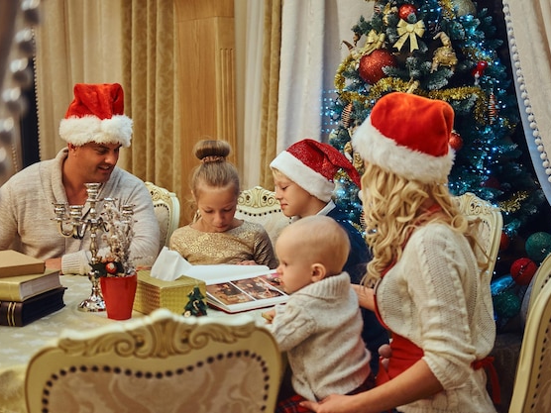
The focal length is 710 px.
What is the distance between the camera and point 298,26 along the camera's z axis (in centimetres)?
409

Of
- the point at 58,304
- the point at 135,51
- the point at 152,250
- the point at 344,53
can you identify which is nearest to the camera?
the point at 58,304

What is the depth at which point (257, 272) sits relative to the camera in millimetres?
2498

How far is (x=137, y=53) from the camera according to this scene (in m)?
4.72

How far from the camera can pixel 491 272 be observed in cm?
281

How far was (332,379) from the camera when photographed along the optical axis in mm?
1739

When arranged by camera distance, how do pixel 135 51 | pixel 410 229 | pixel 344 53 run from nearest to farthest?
1. pixel 410 229
2. pixel 344 53
3. pixel 135 51

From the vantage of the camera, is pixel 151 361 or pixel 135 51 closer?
pixel 151 361

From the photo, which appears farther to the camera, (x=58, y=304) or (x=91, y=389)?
(x=58, y=304)

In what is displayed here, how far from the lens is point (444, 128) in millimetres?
1792

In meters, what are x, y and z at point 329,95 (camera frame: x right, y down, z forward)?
(0.31, -0.64, 4.08)

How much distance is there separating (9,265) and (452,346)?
3.98 feet

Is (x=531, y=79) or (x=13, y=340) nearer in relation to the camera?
(x=13, y=340)

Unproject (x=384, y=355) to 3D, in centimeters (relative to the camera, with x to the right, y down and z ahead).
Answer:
(31, 42, 199)

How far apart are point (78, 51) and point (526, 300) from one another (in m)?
3.53

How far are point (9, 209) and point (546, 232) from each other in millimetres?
2585

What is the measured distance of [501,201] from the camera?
3.43 metres

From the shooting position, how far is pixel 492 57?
3246 millimetres

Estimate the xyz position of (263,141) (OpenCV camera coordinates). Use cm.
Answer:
(-8, -40, 429)

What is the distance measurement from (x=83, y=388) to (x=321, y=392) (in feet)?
2.33

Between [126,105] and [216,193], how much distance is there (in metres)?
2.12

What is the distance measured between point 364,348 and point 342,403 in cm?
23

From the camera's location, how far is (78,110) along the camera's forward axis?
3032 millimetres
